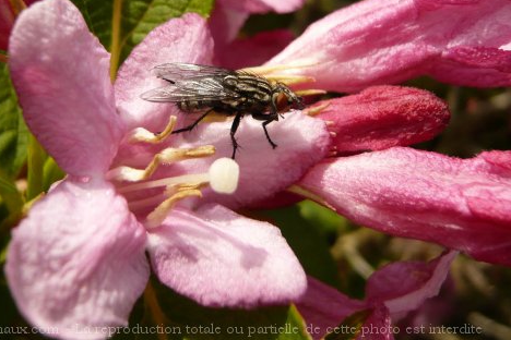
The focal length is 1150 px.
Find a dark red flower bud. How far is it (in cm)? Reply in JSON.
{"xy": [383, 118], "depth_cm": 7.7}
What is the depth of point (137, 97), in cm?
7.7
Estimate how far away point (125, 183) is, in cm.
7.5
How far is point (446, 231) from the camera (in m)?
0.073
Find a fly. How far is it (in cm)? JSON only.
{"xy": [222, 95], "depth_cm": 7.6}
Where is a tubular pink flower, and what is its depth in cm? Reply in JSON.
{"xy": [437, 24], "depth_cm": 8.0}
